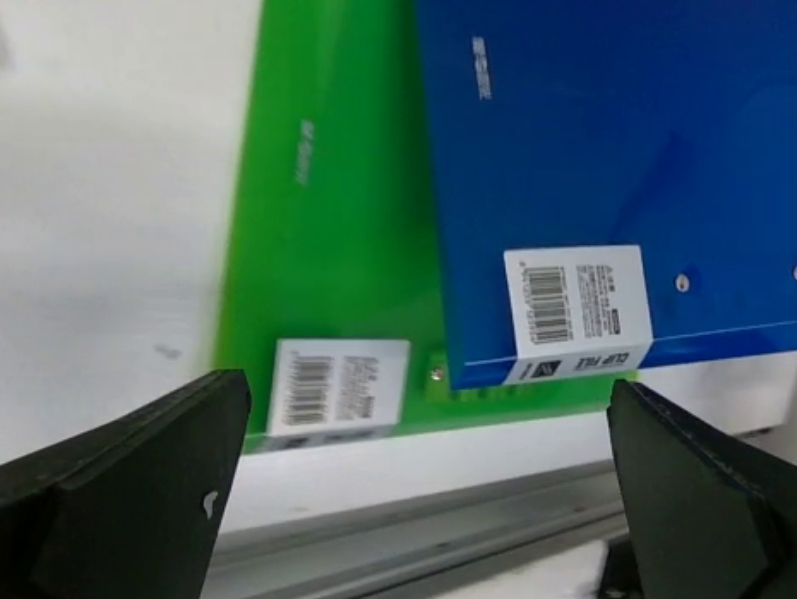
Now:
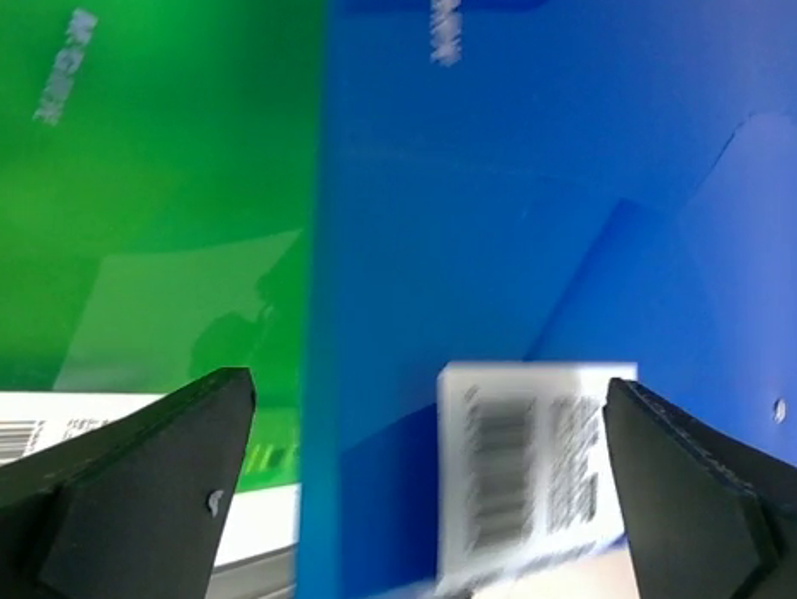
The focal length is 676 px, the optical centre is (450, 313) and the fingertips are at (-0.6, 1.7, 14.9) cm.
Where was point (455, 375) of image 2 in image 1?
[511, 255]
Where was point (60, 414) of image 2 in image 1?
[340, 353]
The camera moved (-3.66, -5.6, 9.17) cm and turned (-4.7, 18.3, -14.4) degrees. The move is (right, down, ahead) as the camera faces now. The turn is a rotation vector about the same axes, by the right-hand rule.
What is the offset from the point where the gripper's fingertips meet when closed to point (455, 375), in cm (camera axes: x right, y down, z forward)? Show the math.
In image 1: (511, 255)
Lens distortion: small
Corrected for the turn = (511, 255) rotated by (4.7, -18.3, 14.4) degrees = (314, 187)
Shift in y = 187 − 375 = -188 px
Pixels from centre = 187 − 313 = -126 px
Depth = (focal length × move down − pixels from centre × move ahead) / shift = (676 × (-5.6) − (-126) × 9.17) / (-188) = (-3785.6 − (-1155.42)) / (-188) = -2630.18 / (-188) = 14.0 cm
Right of the camera = (x − centre x) × depth / focal length = (455 − 450) × 14.0 / 676 = 0.1 cm
Down from the camera = (y − centre y) × depth / focal length = (375 − 313) × 14.0 / 676 = 1.3 cm
Offset = (right, down, depth) − fingertips = (0.1, 1.3, 14.0) − (-0.6, 1.7, 14.9) = (0.7, -0.4, -0.9) cm
Between the fingers? yes
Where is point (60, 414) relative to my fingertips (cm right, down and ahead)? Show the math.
In image 1: (340, 353)
Lens distortion: small
Corrected for the turn = (340, 353) rotated by (4.7, -18.3, 14.4) degrees = (100, 238)
Shift in y = 238 − 414 = -176 px
Pixels from centre = 238 − 313 = -75 px
Depth = (focal length × move down − pixels from centre × move ahead) / shift = (676 × (-5.6) − (-75) × 9.17) / (-176) = (-3785.6 − (-687.75)) / (-176) = -3097.85 / (-176) = 17.6 cm
Right of the camera ≈ -10.3 cm
Down from the camera ≈ 2.7 cm
Offset = (right, down, depth) − fingertips = (-10.3, 2.7, 17.6) − (-0.6, 1.7, 14.9) = (-9.7, 1.0, 2.7) cm
Between the fingers? no
